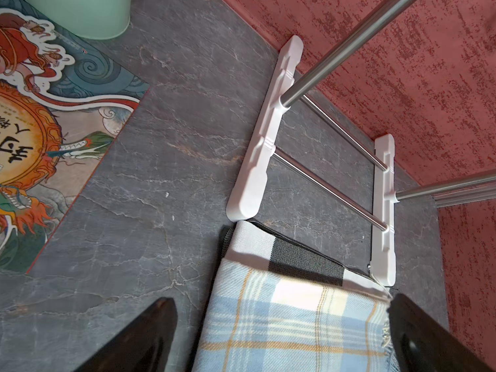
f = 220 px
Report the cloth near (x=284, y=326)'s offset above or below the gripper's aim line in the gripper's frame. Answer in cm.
22.9 cm down
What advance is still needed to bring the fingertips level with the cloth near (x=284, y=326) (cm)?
~13.2 cm
